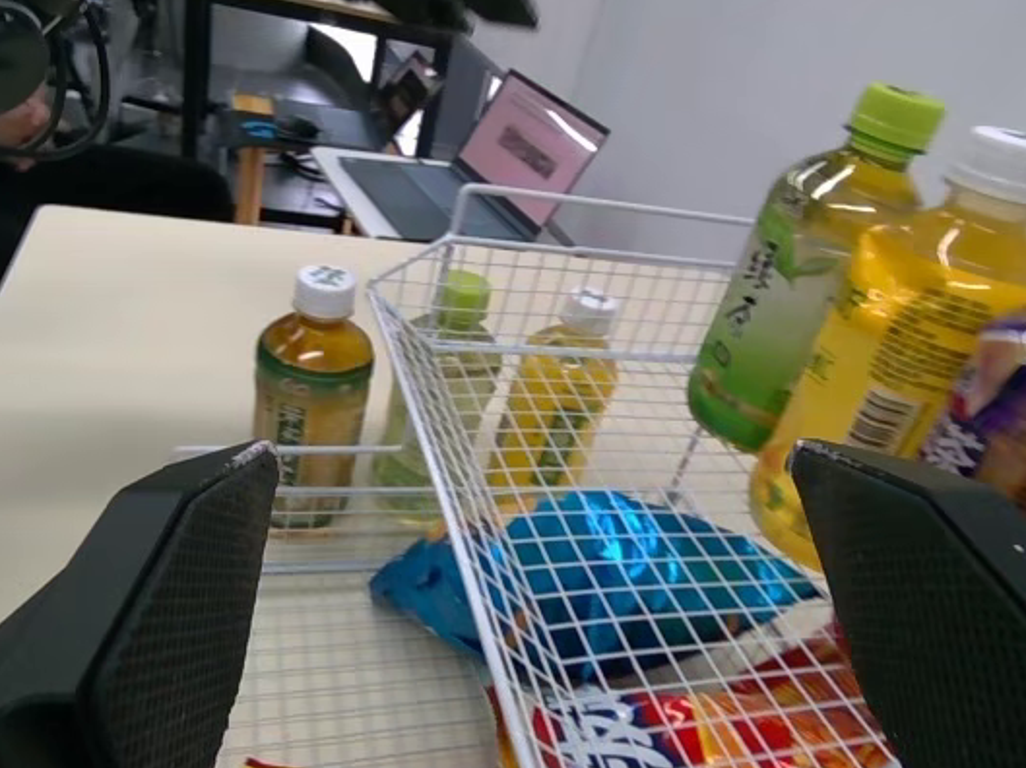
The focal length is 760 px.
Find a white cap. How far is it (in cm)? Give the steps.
Position in the image: (1007, 165)
Opposite edges: (1003, 199), (1020, 132)
Span in pixels = √((1020 − 1003)² + (199 − 132)²) = 69 px
Real span ≈ 2.0 cm
Depth = focal length × real span ÷ span in pixels = 760 × 2.0 ÷ 69 = 22.0 cm
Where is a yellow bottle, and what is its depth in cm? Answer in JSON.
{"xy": [929, 278], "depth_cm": 22.7}
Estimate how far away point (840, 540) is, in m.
0.091
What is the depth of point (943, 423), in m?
0.210
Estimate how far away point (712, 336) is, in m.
0.336
